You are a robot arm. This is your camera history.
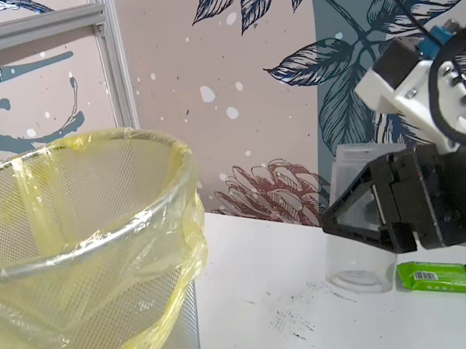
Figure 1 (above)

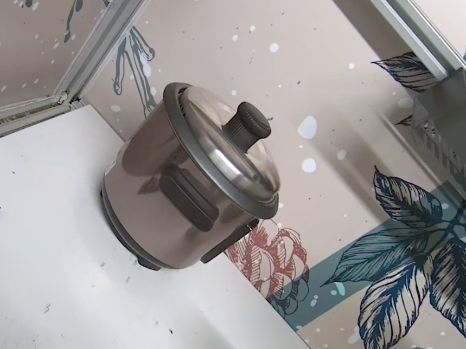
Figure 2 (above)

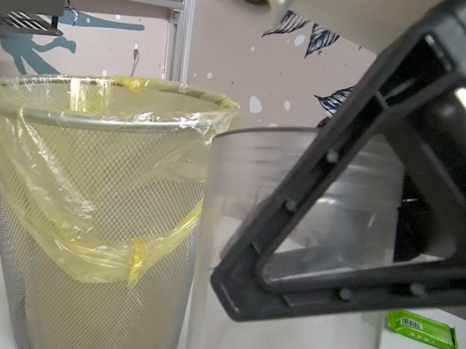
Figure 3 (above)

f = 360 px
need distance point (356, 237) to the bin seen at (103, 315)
263 mm.
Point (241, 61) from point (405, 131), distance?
738 mm.
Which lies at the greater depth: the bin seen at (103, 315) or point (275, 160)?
The bin seen at (103, 315).
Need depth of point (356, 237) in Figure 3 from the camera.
126 mm.
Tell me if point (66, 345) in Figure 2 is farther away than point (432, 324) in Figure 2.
Nope.
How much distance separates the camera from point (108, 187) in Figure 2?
460 mm.
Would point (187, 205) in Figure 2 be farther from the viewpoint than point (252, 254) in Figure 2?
Nope.
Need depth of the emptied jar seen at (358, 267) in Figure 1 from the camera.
627 mm.
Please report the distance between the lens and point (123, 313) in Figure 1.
248 mm.
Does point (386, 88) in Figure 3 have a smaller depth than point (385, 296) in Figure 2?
Yep.
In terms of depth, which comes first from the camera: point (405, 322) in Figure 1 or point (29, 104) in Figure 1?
Point (405, 322) in Figure 1.
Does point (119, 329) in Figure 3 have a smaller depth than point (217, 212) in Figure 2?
Yep.
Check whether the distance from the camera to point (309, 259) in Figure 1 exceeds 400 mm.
Yep.
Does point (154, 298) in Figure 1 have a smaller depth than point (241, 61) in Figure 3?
Yep.
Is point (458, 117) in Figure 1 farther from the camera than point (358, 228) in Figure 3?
Yep.
